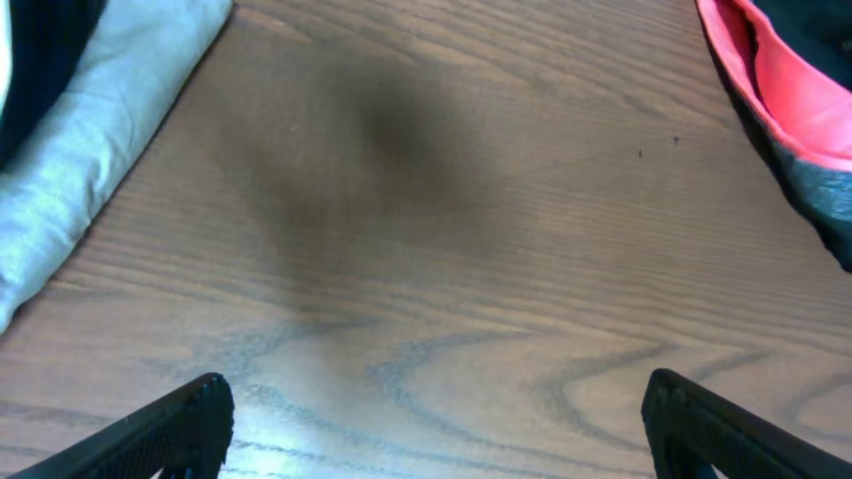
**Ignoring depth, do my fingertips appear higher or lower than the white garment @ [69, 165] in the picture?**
In the picture, the fingertips appear lower than the white garment @ [69, 165].

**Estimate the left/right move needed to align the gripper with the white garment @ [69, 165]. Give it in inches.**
It's 7.4 inches to the left.

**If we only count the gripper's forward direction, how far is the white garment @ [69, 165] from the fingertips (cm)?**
Approximately 14.6 centimetres.

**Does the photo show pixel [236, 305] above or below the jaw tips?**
In the photo, pixel [236, 305] is above the jaw tips.

